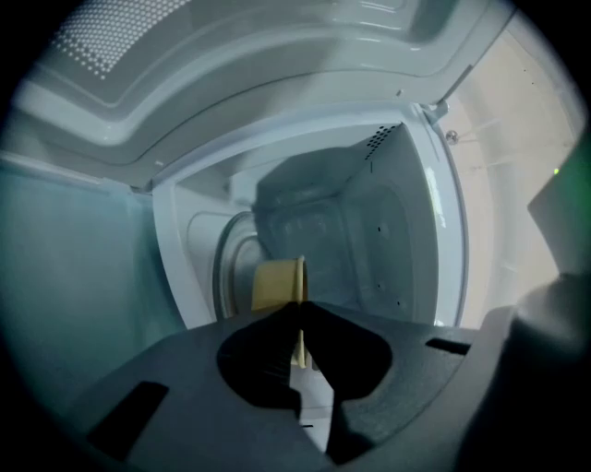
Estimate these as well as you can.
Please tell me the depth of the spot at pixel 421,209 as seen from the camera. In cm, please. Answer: Measured from the camera, the spot at pixel 421,209 is 7.9 cm away.
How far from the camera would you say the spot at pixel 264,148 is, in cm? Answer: Along the camera's viewing axis, the spot at pixel 264,148 is 8.2 cm out.
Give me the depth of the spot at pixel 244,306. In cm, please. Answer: The camera is separated from the spot at pixel 244,306 by 14.6 cm.
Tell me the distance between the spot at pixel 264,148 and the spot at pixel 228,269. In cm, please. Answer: From the spot at pixel 264,148 to the spot at pixel 228,269 it is 11.8 cm.
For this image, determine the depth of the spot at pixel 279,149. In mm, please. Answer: The spot at pixel 279,149 sits 88 mm from the camera.
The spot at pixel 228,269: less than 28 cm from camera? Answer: Yes.
